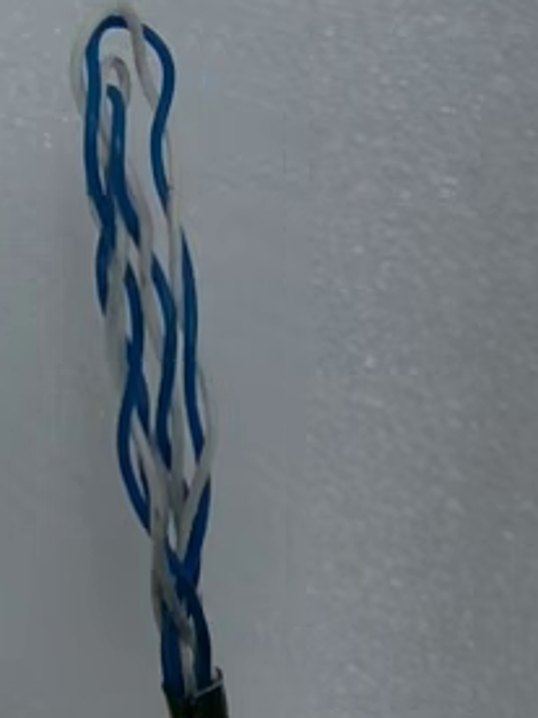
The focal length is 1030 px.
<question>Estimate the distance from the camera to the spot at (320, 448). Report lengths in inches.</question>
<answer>4.9 in</answer>
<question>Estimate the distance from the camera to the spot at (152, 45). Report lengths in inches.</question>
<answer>4.4 in</answer>
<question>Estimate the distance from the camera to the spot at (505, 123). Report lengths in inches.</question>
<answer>4.6 in</answer>
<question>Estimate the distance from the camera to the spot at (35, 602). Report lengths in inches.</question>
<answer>5.0 in</answer>
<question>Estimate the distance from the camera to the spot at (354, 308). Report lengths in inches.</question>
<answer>4.7 in</answer>
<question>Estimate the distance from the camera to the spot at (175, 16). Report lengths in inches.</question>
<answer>4.4 in</answer>
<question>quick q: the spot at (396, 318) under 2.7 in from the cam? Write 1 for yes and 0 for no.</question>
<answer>0</answer>
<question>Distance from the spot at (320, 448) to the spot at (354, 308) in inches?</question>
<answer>0.7 in</answer>
